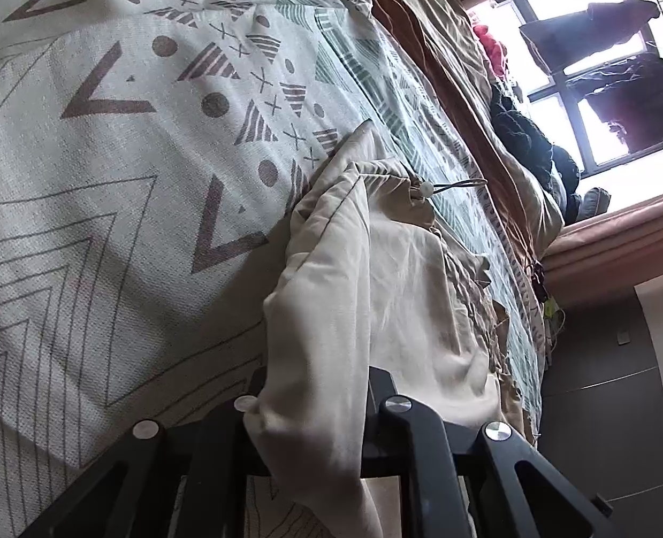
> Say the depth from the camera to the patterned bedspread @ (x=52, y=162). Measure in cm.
Approximately 7.6 cm.
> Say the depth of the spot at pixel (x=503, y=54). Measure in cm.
Approximately 131.5 cm.
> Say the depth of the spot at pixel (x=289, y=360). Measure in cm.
Approximately 8.3 cm.
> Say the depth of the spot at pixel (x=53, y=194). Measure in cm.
Approximately 7.6 cm.
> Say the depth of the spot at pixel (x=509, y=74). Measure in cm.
Approximately 145.4 cm.
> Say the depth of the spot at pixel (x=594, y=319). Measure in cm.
Approximately 161.7 cm.
